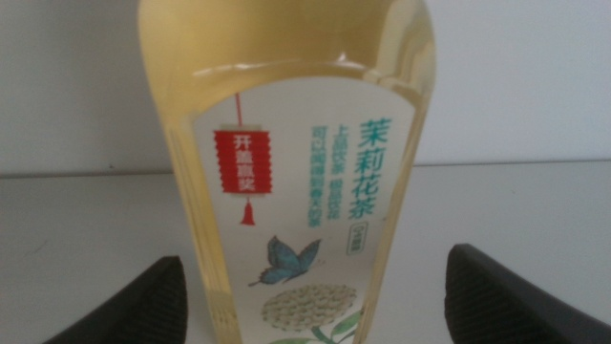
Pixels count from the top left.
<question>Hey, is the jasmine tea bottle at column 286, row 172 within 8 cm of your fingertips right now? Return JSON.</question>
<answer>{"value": true}</answer>
